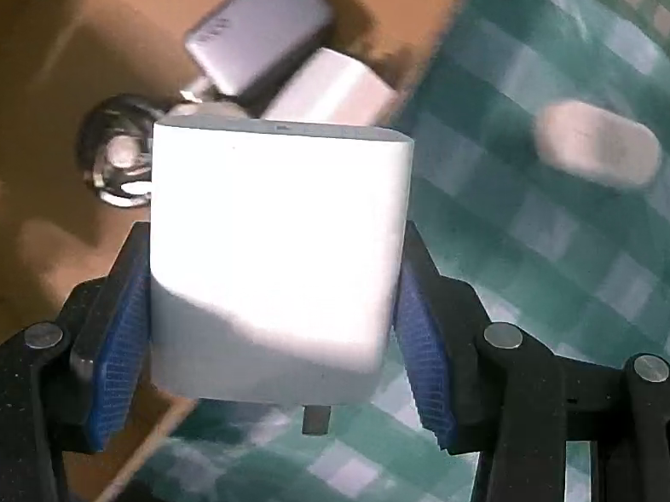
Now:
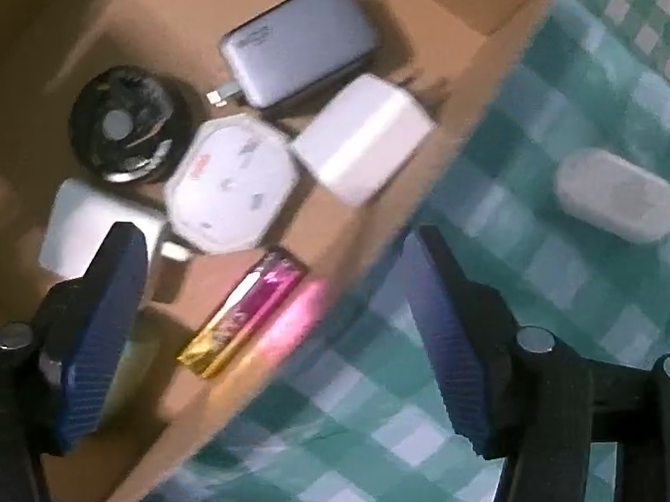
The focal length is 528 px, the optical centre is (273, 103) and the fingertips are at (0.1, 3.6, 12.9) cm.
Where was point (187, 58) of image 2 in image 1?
[159, 46]
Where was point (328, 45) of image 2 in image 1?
[285, 25]
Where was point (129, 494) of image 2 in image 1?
[125, 464]
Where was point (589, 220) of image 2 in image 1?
[570, 171]
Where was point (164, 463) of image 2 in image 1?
[155, 430]
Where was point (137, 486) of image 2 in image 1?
[133, 456]
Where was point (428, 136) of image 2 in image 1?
[389, 100]
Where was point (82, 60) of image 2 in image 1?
[61, 58]
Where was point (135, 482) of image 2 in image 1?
[133, 455]
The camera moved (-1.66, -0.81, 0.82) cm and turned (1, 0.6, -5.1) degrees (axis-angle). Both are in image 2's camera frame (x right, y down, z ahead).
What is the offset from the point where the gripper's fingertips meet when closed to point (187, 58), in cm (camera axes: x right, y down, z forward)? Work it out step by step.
Match in image 1: (159, 46)
Lens distortion: too large to triangulate
Depth: about 27.9 cm
Right of the camera = (x - centre x) * depth / focal length = (187 - 273) * 27.9 / 528 = -4.5 cm
Down from the camera = (y - centre y) * depth / focal length = (58 - 103) * 27.9 / 528 = -2.4 cm
Offset = (right, down, depth) - fingertips = (-4.5, -2.4, 27.9) - (0.1, 3.6, 12.9) = (-4.6, -6.0, 15.0) cm
Would the fingertips close on that exact spot? no
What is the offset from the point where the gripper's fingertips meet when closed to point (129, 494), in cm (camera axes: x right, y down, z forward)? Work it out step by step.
Match in image 1: (125, 464)
Lens distortion: too large to triangulate
Depth: about 15.3 cm
Right of the camera: about -5.4 cm
Down from the camera: about 14.8 cm
Offset = (right, down, depth) - fingertips = (-5.4, 14.8, 15.3) - (0.1, 3.6, 12.9) = (-5.5, 11.2, 2.4) cm
Would the fingertips close on that exact spot? no
